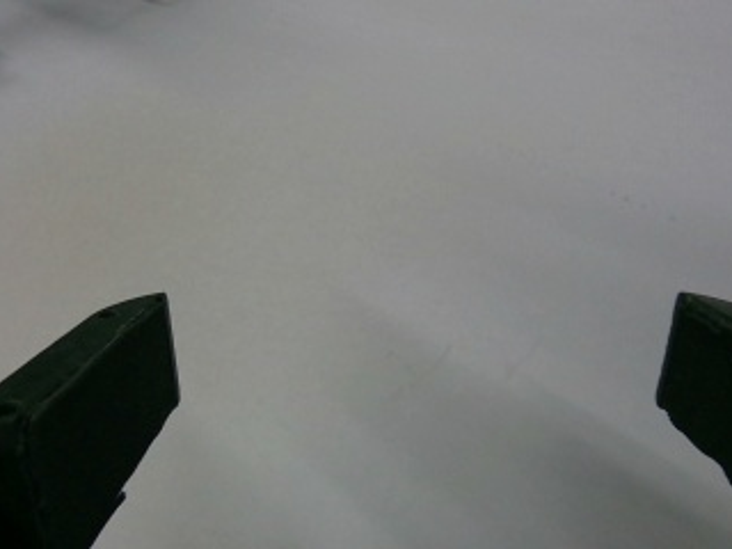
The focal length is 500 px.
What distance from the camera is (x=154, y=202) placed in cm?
21.8

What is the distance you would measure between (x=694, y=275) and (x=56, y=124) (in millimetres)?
318

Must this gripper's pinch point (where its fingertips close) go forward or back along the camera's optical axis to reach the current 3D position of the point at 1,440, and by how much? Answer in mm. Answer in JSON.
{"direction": "back", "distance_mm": 57}

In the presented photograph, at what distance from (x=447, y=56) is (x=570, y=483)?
198mm

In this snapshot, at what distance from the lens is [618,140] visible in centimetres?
18.1

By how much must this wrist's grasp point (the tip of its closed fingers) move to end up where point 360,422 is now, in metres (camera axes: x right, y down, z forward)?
(-0.011, 0.032, 0.025)

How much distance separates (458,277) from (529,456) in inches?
2.30

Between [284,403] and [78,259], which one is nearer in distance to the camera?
[284,403]

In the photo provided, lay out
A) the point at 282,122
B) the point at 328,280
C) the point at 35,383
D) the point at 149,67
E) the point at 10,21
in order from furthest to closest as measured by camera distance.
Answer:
1. the point at 10,21
2. the point at 149,67
3. the point at 282,122
4. the point at 328,280
5. the point at 35,383

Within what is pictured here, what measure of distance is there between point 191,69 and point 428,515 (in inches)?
10.66

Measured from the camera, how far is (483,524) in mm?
115

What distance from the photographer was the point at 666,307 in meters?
0.14

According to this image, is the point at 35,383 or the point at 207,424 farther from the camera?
the point at 207,424

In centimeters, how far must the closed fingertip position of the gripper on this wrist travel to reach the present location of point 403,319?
4.3

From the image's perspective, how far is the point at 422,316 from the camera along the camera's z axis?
0.15 m

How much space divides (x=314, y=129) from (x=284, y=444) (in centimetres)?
14.4

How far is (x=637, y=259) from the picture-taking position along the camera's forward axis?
14.9cm

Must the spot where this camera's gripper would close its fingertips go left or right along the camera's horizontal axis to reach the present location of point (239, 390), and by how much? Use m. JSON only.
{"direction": "left", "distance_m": 0.048}

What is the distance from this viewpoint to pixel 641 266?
0.15 m

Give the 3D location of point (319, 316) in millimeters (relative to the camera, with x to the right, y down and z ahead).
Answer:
(-15, 14, 162)

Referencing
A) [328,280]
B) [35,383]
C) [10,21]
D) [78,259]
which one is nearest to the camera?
[35,383]

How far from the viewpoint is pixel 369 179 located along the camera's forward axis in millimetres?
197

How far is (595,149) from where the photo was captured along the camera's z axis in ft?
0.59

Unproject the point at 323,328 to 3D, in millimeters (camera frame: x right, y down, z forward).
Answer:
(-13, 17, 159)

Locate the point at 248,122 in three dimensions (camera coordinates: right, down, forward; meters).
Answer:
(-0.057, -0.074, 0.241)

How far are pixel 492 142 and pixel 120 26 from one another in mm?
302
